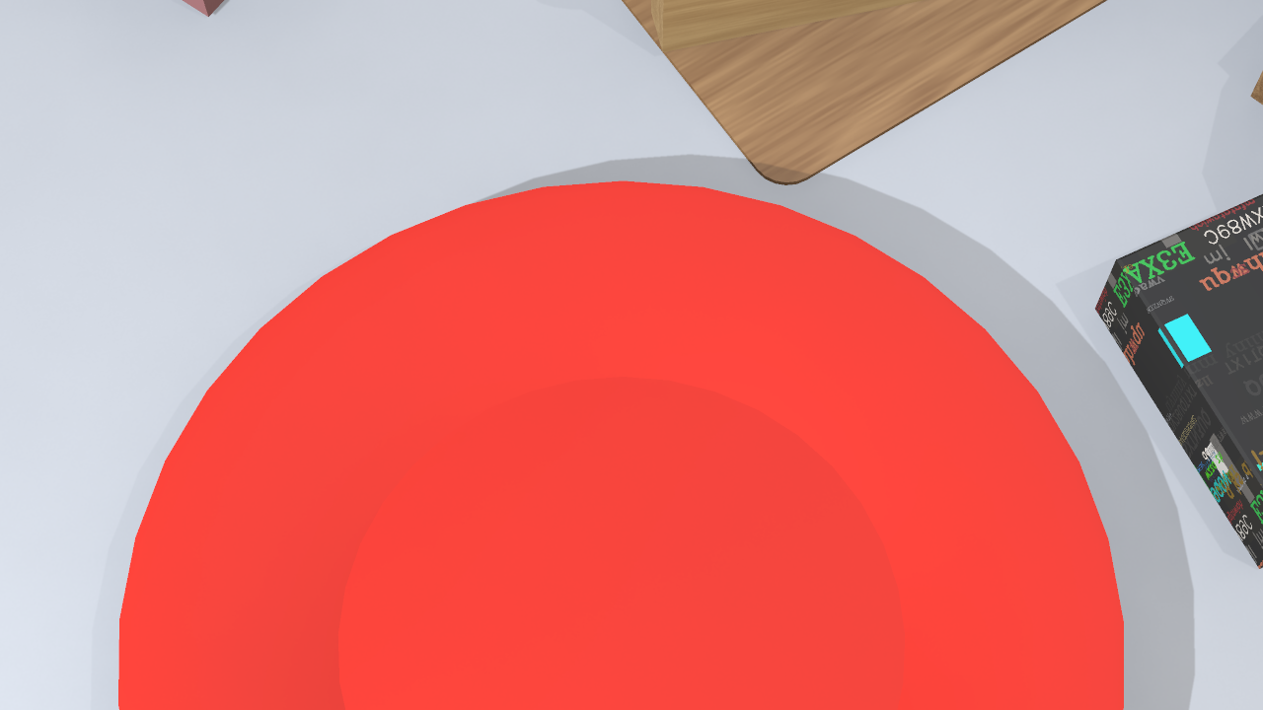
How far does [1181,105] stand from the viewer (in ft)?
2.05

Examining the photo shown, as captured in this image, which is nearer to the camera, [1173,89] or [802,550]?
[802,550]

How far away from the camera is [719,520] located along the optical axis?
569 mm

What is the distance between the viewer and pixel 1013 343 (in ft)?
1.95

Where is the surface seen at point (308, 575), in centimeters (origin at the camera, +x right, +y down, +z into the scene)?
(-8.2, 5.6, 56.0)

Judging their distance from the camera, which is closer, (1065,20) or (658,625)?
(658,625)

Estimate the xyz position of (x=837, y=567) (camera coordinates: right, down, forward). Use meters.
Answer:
(0.052, 0.054, 0.563)

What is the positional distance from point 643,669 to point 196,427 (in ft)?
0.43

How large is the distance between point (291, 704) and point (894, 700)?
14.9cm

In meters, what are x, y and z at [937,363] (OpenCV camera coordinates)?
(0.080, 0.002, 0.576)

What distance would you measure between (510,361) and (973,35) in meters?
0.17

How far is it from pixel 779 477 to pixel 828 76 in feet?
0.41

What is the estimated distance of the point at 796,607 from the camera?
1.833 feet

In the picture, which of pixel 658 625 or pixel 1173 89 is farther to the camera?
pixel 1173 89

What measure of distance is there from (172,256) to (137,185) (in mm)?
25

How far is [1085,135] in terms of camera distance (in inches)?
24.43

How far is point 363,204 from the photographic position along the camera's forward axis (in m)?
0.61

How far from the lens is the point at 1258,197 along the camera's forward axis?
577mm

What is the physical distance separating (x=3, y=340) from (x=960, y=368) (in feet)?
0.84

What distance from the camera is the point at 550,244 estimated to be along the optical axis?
0.59m

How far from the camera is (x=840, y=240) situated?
589 millimetres
